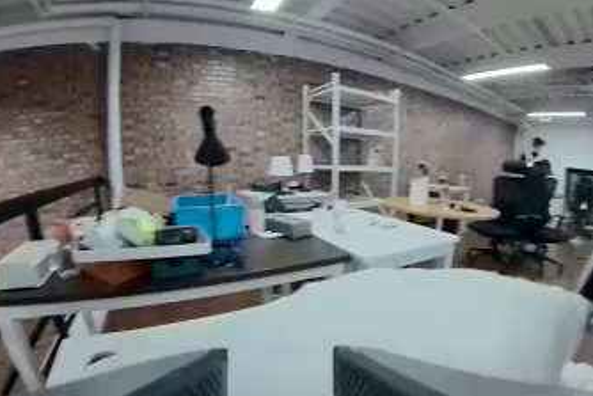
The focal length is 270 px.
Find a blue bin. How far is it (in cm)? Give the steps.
Pixel: (190, 208)
Edges: (173, 216), (244, 216)
Apparent size = 244 − 173 = 71 px
True size ≈ 29.2 cm
Distance from the camera = focal length × true size / apparent size = 270 × 29.2 / 71 = 111.0 cm
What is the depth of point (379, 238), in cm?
109.5
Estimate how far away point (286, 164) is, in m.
2.37
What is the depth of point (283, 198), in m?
2.40
